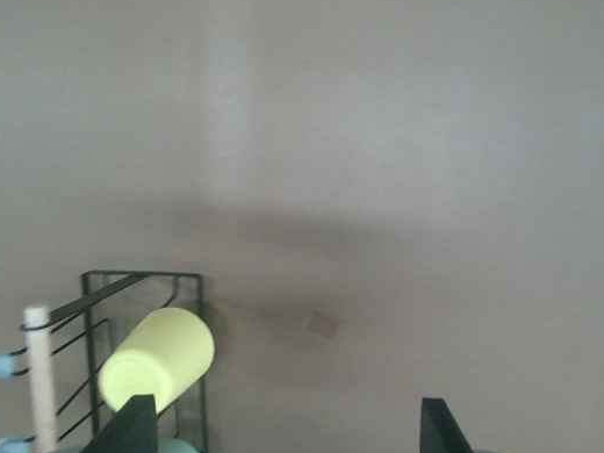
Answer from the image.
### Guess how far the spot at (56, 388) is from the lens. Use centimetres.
The depth is 52.5 centimetres.

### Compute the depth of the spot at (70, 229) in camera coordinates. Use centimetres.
It's about 49.9 centimetres away.

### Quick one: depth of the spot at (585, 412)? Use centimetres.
Around 45.5 centimetres.

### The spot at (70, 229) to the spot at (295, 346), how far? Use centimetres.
27.6 centimetres

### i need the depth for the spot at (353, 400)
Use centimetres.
About 48.3 centimetres from the camera.

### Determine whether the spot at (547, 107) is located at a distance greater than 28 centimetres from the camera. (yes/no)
Yes

